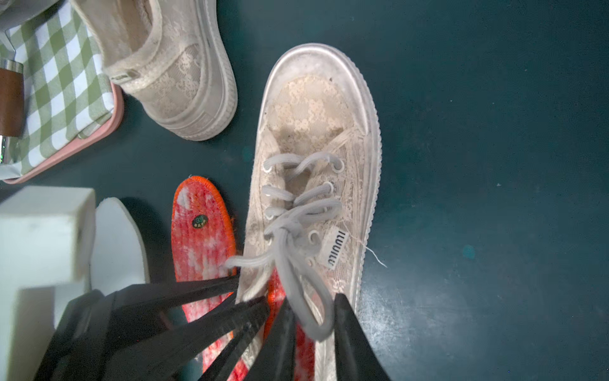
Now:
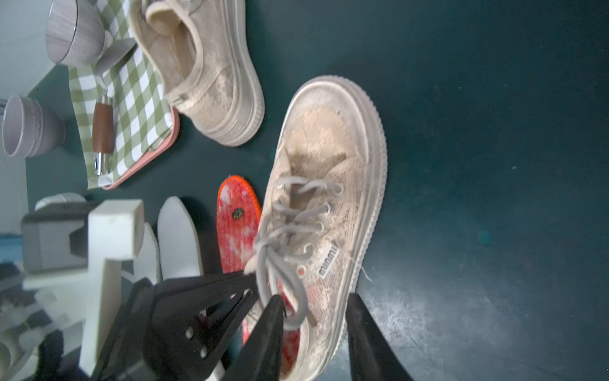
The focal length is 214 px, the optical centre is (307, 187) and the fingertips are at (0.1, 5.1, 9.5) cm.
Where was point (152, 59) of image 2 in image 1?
[87, 20]
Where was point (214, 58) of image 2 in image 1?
[177, 31]
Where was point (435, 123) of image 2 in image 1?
[425, 134]
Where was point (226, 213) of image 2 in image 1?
[184, 221]
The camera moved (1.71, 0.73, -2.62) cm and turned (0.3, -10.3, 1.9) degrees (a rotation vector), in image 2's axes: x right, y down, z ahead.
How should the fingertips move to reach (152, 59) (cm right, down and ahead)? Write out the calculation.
Match in image 1: (87, 20)
Lens distortion: small
Without the rotation = (87, 20) rotated by (-0.3, 10.3, -1.9) degrees = (151, 52)
Parallax in y = 52 - 59 = -7 px, too small to triangulate
Depth ≈ 21.2 cm
Right of the camera ≈ -15.4 cm
Down from the camera ≈ -11.8 cm
Offset = (right, down, depth) - fingertips = (-15.4, -11.8, 21.2) - (0.1, 5.1, 9.5) = (-15.5, -16.9, 11.7) cm
Between the fingers? no
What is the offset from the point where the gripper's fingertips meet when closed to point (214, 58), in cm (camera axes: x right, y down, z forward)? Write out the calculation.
Match in image 1: (177, 31)
Lens distortion: small
Without the rotation = (177, 31) rotated by (-0.3, 10.3, -1.9) degrees = (221, 49)
Parallax in y = 49 - 58 = -9 px, too small to triangulate
Depth ≈ 20.3 cm
Right of the camera ≈ -8.9 cm
Down from the camera ≈ -11.4 cm
Offset = (right, down, depth) - fingertips = (-8.9, -11.4, 20.3) - (0.1, 5.1, 9.5) = (-9.0, -16.5, 10.8) cm
Between the fingers? no
